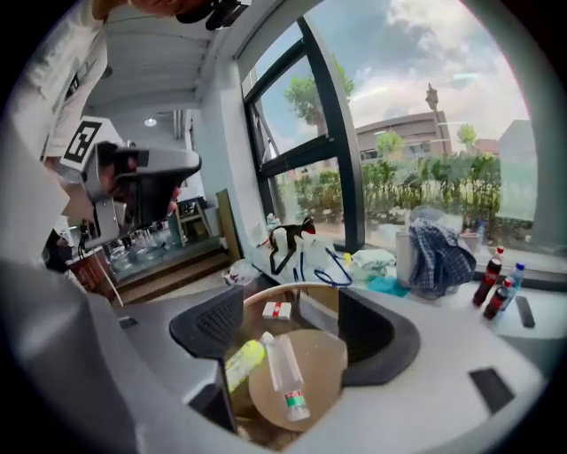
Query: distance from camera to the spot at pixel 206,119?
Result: 138.9 cm
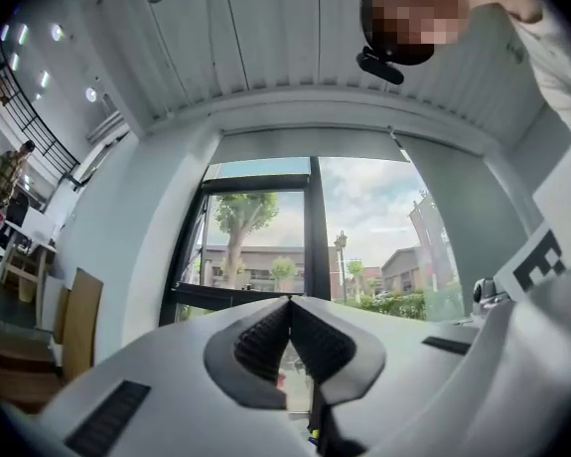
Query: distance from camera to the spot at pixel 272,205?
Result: 103.3 cm
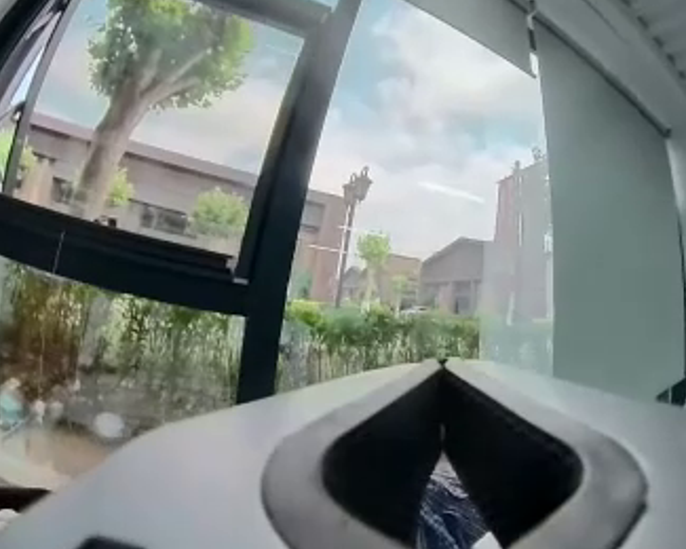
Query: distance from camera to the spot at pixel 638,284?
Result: 113.6 cm
